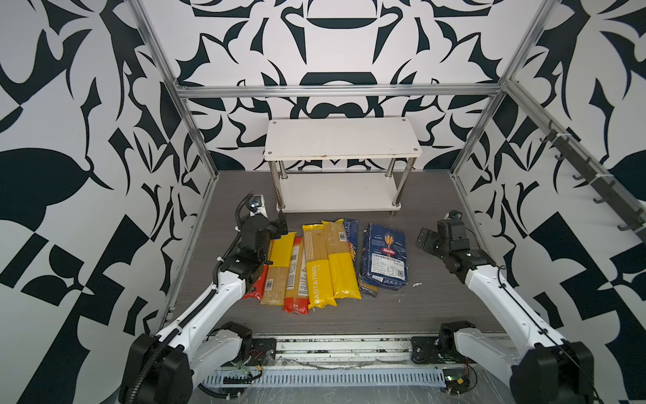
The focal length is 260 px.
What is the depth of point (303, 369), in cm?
72.4
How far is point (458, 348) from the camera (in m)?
0.632
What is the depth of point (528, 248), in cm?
77.6
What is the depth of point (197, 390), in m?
0.692
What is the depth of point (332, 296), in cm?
81.1
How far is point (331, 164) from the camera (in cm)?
124.9
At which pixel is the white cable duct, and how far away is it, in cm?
(208, 380), 71.0 cm
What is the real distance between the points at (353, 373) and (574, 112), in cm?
95.1
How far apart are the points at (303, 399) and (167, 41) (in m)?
1.160
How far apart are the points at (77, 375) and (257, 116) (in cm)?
92.1
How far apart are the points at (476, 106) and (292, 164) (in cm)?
82.3
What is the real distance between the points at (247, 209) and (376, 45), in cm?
67.8
